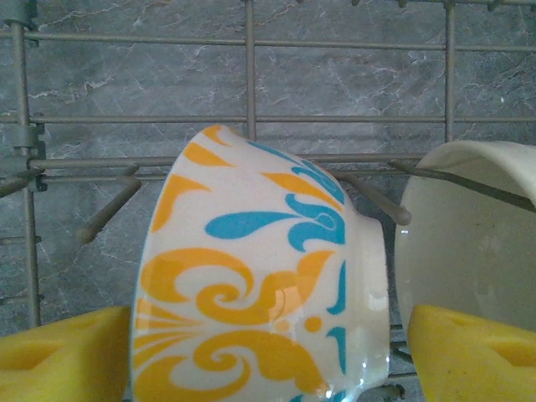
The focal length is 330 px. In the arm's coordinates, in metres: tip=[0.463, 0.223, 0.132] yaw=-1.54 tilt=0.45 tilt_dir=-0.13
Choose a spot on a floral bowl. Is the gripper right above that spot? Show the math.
Floral bowl: at (251, 285)
Going straight down, the gripper lands at: (272, 321)
Offset right in the image: about -0.007 m
Offset up in the image: about 0.016 m
Image right, in the arm's axes = (cos(yaw), sin(yaw)) = (cos(-1.54), sin(-1.54)) = (0.031, -1.000)
Image up, in the arm's axes = (-sin(yaw), cos(yaw)) = (1.000, 0.031)
Move = offset right * image right + offset up * image up = -0.007 * (0.031, -1.000) + 0.016 * (1.000, 0.031) = (0.016, 0.007) m
New position = tip + move = (0.463, 0.223) + (0.016, 0.007) = (0.479, 0.230) m
Distance to move = sqrt(0.016^2 + 0.007^2) = 0.017 m
Lined up (within 0.02 m)? 0.017 < 0.02, so yes
